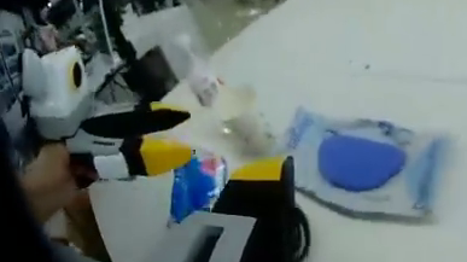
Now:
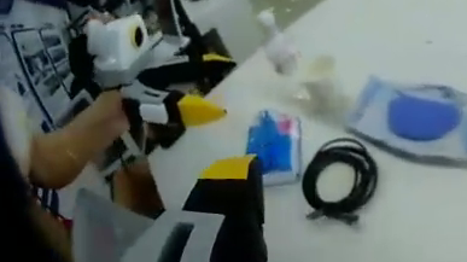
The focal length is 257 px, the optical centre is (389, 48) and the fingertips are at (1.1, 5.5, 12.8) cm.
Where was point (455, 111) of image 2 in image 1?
[398, 153]
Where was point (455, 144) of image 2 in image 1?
[399, 195]
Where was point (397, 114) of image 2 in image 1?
[330, 158]
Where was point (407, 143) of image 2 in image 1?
[342, 194]
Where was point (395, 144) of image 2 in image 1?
[328, 196]
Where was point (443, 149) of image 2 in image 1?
[385, 201]
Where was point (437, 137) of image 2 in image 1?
[378, 186]
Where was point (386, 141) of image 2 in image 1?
[318, 193]
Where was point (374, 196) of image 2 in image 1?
[307, 255]
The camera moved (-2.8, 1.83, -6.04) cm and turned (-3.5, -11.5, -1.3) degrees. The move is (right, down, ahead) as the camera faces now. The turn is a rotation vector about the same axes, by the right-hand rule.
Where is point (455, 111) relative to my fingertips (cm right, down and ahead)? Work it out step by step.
Same point in image 1: (398, 153)
Lens distortion: too large to triangulate
Depth: about 33.8 cm
Right of the camera: about 9.2 cm
Down from the camera: about 8.8 cm
Offset = (right, down, depth) - fingertips = (9.2, 8.8, 33.8) - (1.1, 5.5, 12.8) = (8.1, 3.3, 21.0) cm
If I closed now, would that point be between the fingertips? no
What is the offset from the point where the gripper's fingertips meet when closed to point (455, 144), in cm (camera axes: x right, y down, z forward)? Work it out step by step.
Same point in image 1: (399, 195)
Lens distortion: too large to triangulate
Depth: about 29.6 cm
Right of the camera: about 8.3 cm
Down from the camera: about 12.0 cm
Offset = (right, down, depth) - fingertips = (8.3, 12.0, 29.6) - (1.1, 5.5, 12.8) = (7.2, 6.5, 16.8) cm
If I closed now, would that point be between the fingertips? no
